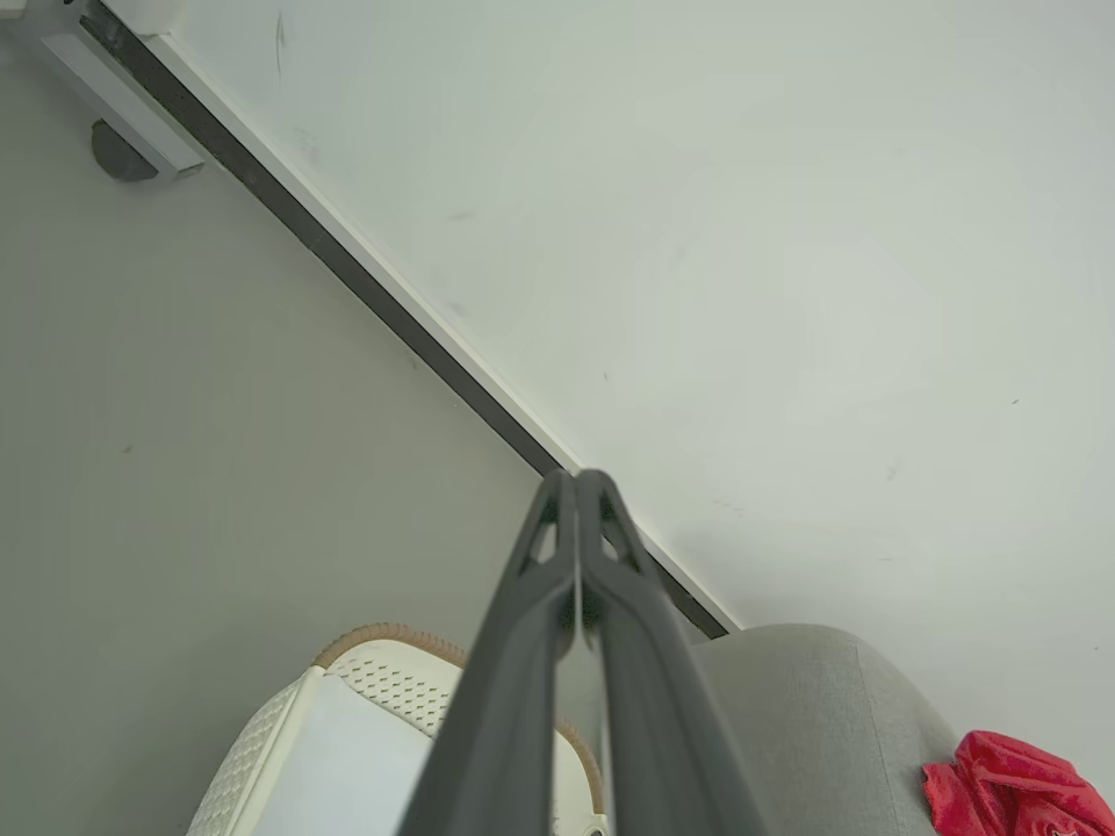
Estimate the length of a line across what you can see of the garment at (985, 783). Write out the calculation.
Real size ≈ 15.0 cm
Edge pixels: (925, 783), (1087, 783)
Apparent size = 1087 - 925 = 162 px
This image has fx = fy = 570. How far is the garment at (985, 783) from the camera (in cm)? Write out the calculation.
Depth = focal length × real size / apparent size = 570 × 15.0 / 162 = 52.8 cm
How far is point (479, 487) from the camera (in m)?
0.78
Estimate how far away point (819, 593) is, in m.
0.95
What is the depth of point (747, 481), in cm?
84.2
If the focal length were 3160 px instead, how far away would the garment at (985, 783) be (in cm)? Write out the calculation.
Depth = focal length × real size / apparent size = 3160 × 15.0 / 162 = 292.6 cm
